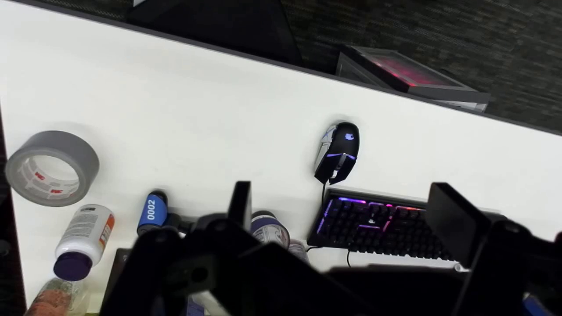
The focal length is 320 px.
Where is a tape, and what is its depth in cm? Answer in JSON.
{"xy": [88, 160], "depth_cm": 46.4}
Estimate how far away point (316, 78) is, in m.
0.487
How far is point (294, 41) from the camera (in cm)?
115.4
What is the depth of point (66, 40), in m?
0.406
